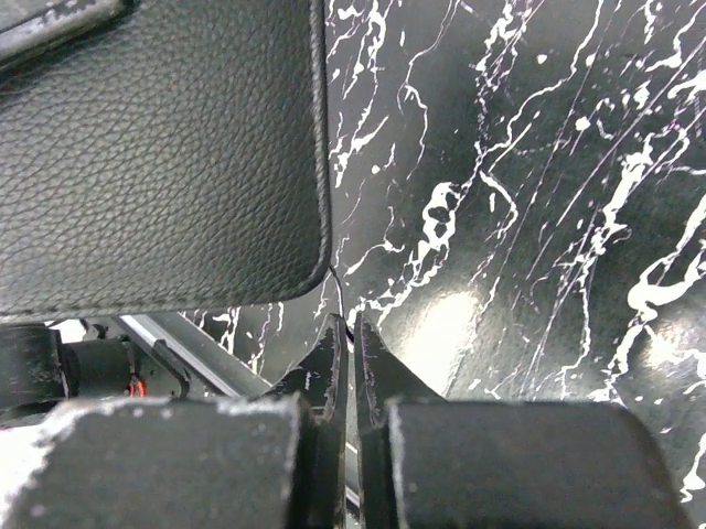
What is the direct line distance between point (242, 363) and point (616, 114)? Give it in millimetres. 333
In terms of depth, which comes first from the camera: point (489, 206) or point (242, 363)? point (489, 206)
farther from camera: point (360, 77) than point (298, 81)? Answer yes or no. Yes.
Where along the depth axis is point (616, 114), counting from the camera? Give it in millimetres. 234
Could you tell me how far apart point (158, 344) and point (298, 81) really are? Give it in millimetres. 408
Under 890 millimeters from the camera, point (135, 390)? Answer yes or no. Yes.
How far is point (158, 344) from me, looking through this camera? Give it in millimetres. 448
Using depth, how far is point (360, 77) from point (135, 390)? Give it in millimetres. 382
